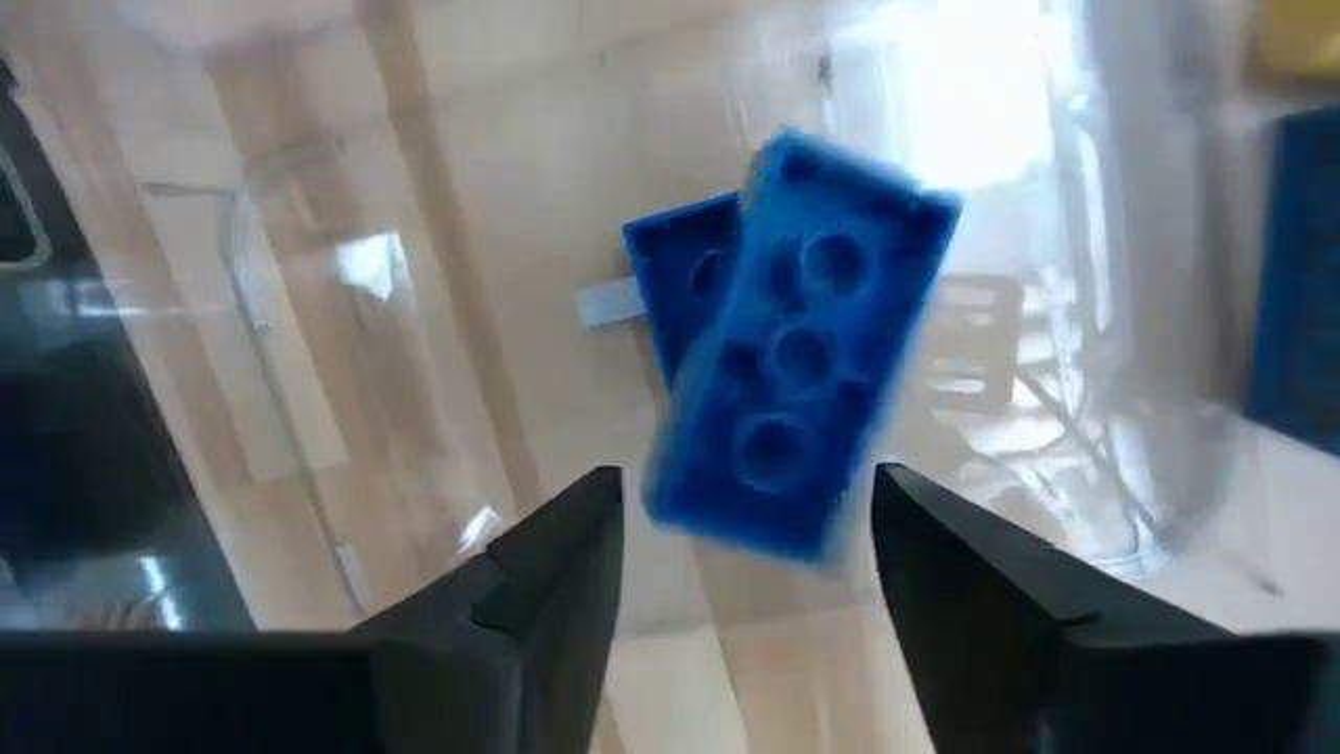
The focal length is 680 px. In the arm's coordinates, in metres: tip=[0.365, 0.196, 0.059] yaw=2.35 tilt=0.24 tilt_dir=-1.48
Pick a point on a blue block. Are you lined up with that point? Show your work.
Blue block: pixel (1294, 367)
Spot straight below the gripper: (764, 412)
Offset right in the image ≈ 0.103 m
Offset up in the image ≈ 0.016 m
Image right, in the arm's axes = (cos(yaw), sin(yaw)) = (cos(2.35), sin(2.35)) = (-0.703, 0.711)
Image up, in the arm's axes = (-sin(yaw), cos(yaw)) = (-0.711, -0.703)
Move = offset right × image right + offset up × image up = 0.103 × (-0.703, 0.711) + 0.016 × (-0.711, -0.703) = (-0.084, 0.062) m
Goal = tip + move = (0.365, 0.196) + (-0.084, 0.062) = (0.281, 0.258) m
Distance to move = √((-0.084)² + 0.062²) = 0.104 m
Lined up (within 0.02 m)? 0.104 ≥ 0.02, so no
